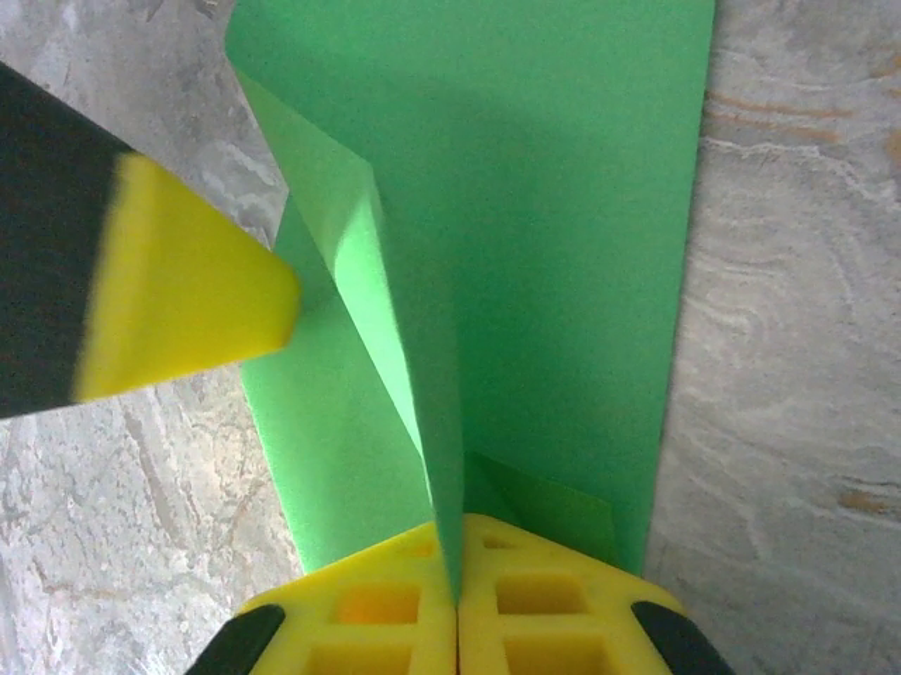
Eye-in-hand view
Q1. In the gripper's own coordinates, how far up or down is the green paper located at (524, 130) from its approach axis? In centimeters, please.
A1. Up 6.3 cm

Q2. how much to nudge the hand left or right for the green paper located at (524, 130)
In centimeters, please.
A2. Right 1.3 cm

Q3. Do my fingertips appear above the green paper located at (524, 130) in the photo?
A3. No

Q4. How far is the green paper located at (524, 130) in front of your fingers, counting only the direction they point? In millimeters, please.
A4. 41 mm

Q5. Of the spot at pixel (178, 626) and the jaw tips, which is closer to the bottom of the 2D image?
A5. The spot at pixel (178, 626)

